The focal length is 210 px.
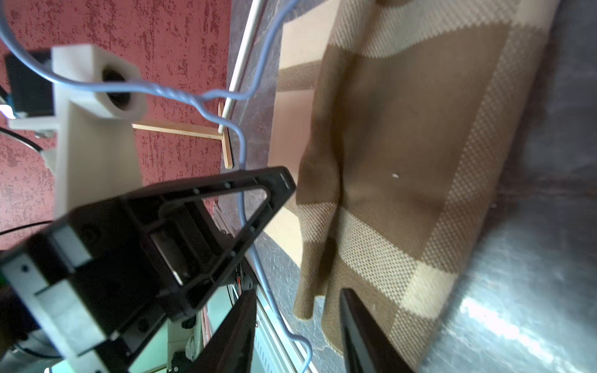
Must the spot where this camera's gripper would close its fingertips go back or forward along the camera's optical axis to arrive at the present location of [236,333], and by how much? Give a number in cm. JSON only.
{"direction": "back", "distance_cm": 2.4}

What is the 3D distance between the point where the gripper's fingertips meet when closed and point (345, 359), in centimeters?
2.9

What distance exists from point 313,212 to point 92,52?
6.23 inches

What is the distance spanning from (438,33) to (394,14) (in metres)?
0.040

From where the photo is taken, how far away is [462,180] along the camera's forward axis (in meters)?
0.106

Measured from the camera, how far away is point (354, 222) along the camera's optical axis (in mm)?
163

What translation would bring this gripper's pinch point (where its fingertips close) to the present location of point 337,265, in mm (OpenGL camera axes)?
(35, -12, -79)

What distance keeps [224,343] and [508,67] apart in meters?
0.148

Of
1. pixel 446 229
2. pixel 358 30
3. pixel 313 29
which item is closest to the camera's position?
pixel 446 229

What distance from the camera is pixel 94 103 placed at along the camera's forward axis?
0.342 ft

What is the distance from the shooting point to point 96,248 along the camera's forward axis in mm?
85

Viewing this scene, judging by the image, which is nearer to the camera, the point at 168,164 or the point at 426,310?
the point at 426,310

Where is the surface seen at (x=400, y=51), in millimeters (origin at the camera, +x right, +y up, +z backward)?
(63, 74, -125)

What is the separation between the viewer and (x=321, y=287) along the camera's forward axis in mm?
184

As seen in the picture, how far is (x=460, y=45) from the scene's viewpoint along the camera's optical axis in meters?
0.097

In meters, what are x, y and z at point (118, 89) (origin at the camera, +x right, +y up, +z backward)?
(-0.091, 0.046, -0.108)

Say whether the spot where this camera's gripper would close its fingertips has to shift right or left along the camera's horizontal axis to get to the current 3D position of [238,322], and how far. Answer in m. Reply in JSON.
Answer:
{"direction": "left", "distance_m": 0.021}

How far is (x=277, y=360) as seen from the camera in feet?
1.059

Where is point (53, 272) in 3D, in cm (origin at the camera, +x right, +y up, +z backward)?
(-9.5, -3.3, -8.2)

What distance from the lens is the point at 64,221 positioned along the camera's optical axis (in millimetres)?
82

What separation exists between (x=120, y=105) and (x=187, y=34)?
63.1 centimetres

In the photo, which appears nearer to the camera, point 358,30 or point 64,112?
point 64,112

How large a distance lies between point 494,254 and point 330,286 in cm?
11.0

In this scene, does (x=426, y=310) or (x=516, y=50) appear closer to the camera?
(x=516, y=50)

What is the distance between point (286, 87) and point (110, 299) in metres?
0.275

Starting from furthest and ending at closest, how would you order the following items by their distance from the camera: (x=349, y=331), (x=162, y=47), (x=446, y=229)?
1. (x=162, y=47)
2. (x=446, y=229)
3. (x=349, y=331)

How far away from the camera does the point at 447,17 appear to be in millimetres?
101
